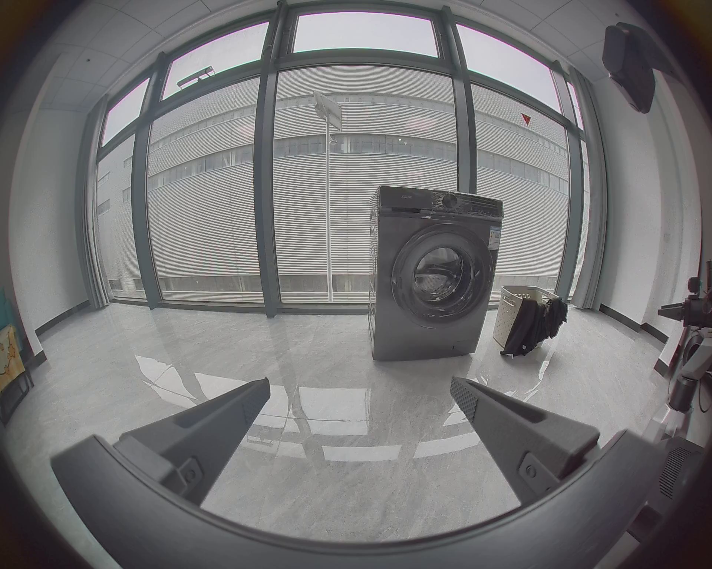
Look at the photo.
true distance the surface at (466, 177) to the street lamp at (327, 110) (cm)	110.0
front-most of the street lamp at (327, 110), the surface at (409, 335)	surface at (409, 335)
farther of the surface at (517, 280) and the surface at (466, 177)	surface at (517, 280)
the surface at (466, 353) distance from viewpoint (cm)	94.1
